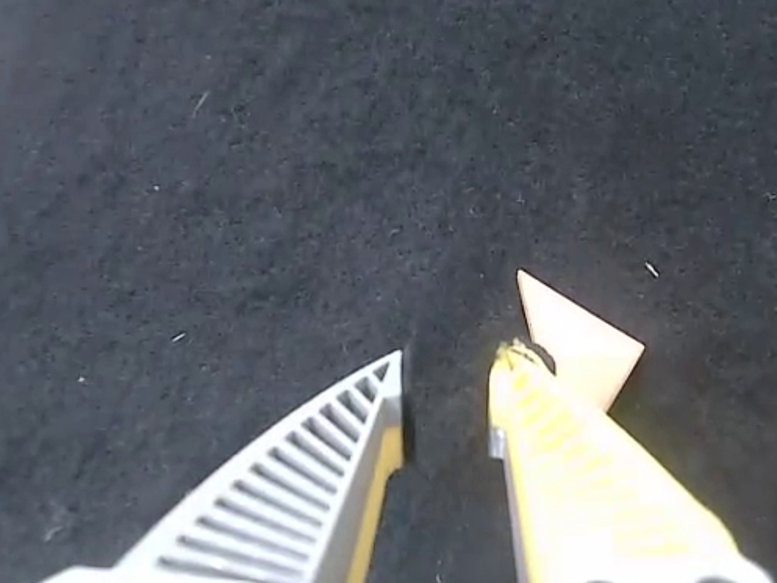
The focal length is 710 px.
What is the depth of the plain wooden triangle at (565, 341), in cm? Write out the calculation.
True size ≈ 2.6 cm
Edges: (525, 317), (625, 379)
Size in pixels = √((625 − 525)² + (379 − 317)²) = 118 px
Depth = focal length × true size / size in pixels = 710 × 2.6 / 118 = 15.6 cm
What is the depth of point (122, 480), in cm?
16.2
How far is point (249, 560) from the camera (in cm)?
8.1
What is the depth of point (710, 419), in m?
0.165
